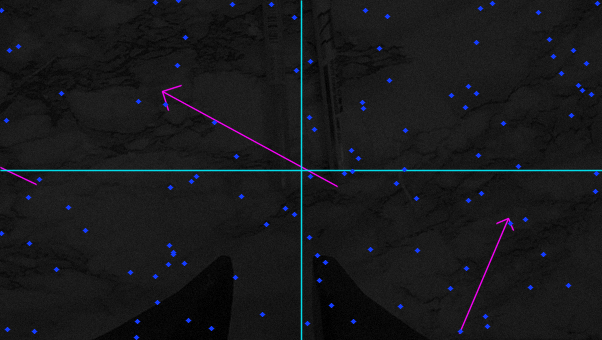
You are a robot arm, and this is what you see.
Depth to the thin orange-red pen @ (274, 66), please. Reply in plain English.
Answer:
Looking through the camera, the thin orange-red pen @ (274, 66) is about 24.0 cm away.
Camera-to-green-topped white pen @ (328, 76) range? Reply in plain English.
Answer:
Along the camera's viewing axis, the green-topped white pen @ (328, 76) is 24.8 cm out.
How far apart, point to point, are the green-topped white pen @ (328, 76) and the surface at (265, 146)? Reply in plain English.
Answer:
distance from the green-topped white pen @ (328, 76) to the surface at (265, 146) is roughly 5.0 cm
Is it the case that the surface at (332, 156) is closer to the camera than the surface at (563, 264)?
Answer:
Yes.
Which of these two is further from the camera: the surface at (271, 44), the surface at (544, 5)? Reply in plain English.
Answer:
Measured from the camera, the farther of the surface at (271, 44) and the surface at (544, 5) is the surface at (544, 5).
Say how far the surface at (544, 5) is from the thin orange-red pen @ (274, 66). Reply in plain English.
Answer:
Between the surface at (544, 5) and the thin orange-red pen @ (274, 66), the distance is 18.9 cm.
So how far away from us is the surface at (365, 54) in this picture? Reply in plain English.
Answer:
From the viewpoint of this photo, the surface at (365, 54) is 26.6 cm away.
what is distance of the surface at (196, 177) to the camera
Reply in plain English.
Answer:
The distance between the camera and the surface at (196, 177) comes out to 23.4 cm.
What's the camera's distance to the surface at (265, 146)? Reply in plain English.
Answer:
The depth of the surface at (265, 146) is 24.5 cm.
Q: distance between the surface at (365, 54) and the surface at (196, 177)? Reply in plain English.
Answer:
The Euclidean distance from the surface at (365, 54) to the surface at (196, 177) measures 11.7 cm.
